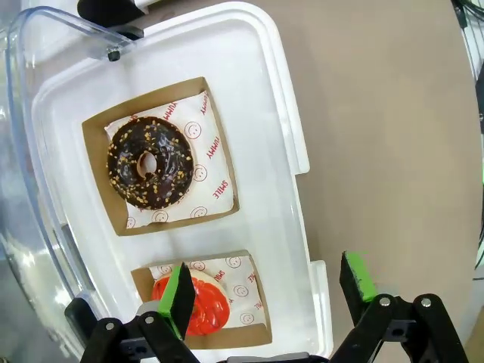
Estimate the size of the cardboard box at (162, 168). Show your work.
Actual size ≈ 13.8 cm
Opposite edges: (142, 95), (179, 226)
Size in the image = √((179 - 142)² + (226 - 95)²) = 136 px
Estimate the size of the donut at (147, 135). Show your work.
Actual size ≈ 9.2 cm
Opposite edges: (150, 116), (150, 209)
Size in the image = 209 - 116 = 93 px
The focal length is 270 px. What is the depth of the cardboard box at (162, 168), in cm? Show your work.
Distance from the camera = focal length · actual size / size in the image = 270 · 13.8 / 136 = 27.4 cm
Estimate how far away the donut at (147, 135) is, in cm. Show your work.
Distance from the camera = focal length · actual size / size in the image = 270 · 9.2 / 93 = 26.7 cm
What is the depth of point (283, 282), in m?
0.30
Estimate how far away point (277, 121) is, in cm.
26.0
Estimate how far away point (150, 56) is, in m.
0.25
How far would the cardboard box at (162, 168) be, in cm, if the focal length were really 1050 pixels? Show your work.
Distance from the camera = focal length · actual size / size in the image = 1050 · 13.8 / 136 = 106.5 cm
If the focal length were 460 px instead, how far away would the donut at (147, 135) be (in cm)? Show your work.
Distance from the camera = focal length · actual size / size in the image = 460 · 9.2 / 93 = 45.5 cm
